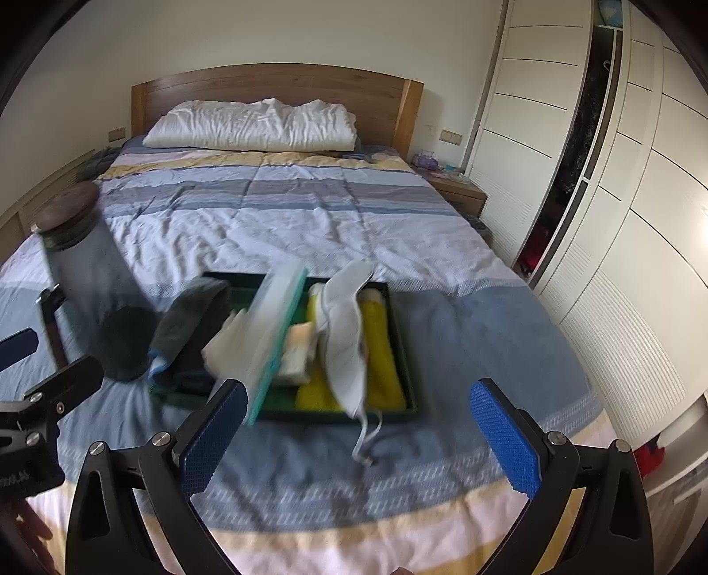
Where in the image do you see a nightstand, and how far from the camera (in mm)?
[456, 185], 1430 mm

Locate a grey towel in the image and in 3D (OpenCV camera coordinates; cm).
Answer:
(186,319), at (-19.5, 2.1, 27.2)

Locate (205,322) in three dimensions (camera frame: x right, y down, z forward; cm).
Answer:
(-17.9, 2.5, 29.3)

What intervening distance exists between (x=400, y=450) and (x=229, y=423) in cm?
23.1

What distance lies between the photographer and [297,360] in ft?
0.939

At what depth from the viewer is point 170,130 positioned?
0.889 m

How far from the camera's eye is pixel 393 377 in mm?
324

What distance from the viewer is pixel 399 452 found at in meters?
0.262

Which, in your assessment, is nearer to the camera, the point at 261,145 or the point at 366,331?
the point at 366,331

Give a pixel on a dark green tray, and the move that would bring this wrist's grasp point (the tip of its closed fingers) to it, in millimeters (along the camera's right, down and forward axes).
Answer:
(394, 336), offset (51, 12, 242)

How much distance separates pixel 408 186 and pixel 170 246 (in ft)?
2.622

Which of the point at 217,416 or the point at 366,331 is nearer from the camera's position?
the point at 217,416

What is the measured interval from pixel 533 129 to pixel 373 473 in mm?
1672

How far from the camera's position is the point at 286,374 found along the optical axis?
0.919ft

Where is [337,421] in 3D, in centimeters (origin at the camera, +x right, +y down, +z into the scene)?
(-2.1, 12.9, 27.5)

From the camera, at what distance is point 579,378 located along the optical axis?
363 mm

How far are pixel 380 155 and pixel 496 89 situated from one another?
3.513 feet

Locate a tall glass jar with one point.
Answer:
[88, 283]

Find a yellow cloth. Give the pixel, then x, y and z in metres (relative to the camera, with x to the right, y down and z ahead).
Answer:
(380, 354), at (0.030, 0.067, 0.344)

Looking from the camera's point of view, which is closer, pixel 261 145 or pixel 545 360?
pixel 545 360

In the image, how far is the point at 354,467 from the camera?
243 mm

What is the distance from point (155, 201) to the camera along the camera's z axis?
0.634 m

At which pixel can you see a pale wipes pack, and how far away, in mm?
(274,319), 323 mm
